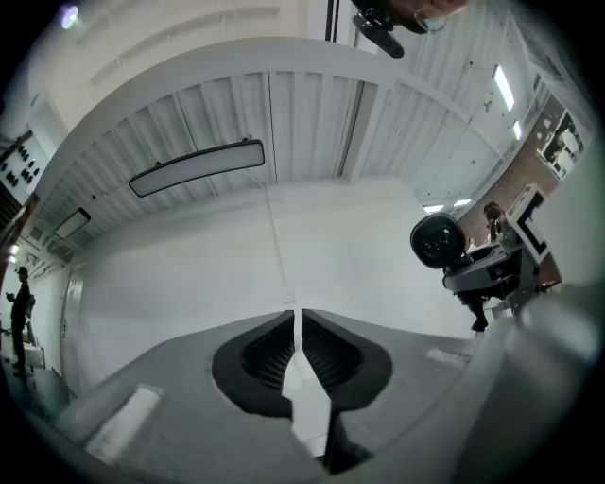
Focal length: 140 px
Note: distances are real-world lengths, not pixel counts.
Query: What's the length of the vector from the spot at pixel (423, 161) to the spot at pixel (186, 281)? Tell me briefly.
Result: Approximately 350.2 centimeters.
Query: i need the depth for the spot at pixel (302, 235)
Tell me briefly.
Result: Close to 124.4 centimeters.
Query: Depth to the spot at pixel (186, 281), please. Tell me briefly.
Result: The depth is 98.7 centimeters.
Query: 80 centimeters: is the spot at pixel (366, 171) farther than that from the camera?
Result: Yes.
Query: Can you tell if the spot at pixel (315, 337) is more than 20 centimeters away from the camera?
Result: No.
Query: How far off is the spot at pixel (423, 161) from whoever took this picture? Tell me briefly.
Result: Roughly 176.3 centimeters.
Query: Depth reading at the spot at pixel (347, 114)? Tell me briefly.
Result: 110.5 centimeters, roughly.
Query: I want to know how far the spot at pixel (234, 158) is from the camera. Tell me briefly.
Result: Approximately 89.7 centimeters.
